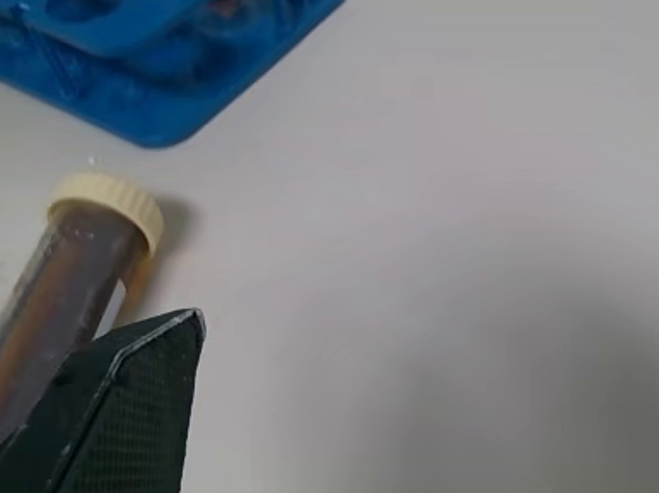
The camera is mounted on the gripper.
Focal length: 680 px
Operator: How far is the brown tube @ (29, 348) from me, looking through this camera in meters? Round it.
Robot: ~0.18 meters
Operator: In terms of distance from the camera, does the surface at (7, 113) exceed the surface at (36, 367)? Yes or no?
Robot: yes
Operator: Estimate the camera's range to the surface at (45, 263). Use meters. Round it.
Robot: ~0.20 meters
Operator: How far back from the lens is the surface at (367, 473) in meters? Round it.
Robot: ~0.17 meters
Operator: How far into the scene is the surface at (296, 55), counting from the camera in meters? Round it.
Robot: ~0.30 meters
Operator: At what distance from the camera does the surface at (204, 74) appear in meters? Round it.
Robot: ~0.29 meters
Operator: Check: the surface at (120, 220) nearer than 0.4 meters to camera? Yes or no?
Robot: yes
